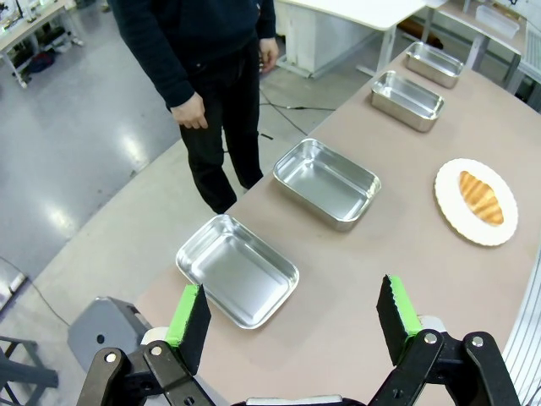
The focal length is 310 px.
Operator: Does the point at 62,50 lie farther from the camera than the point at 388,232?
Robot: yep
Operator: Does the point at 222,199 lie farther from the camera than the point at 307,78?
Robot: nope
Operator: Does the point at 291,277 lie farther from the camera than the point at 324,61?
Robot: nope
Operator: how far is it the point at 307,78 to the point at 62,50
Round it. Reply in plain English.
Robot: About 3.3 meters.
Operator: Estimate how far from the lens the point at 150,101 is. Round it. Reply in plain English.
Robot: The camera is 2.2 meters from the point at 150,101.
